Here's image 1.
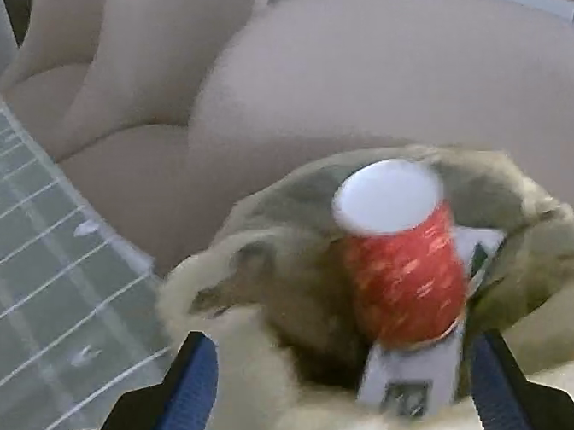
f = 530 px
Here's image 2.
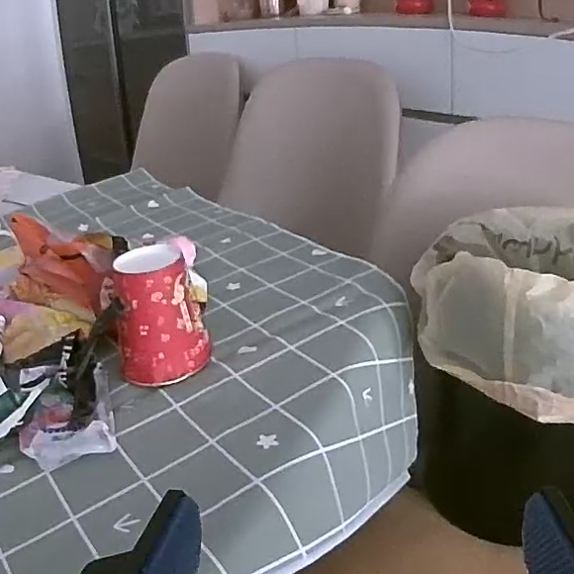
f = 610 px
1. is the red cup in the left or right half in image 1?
right
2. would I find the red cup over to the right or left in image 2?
left
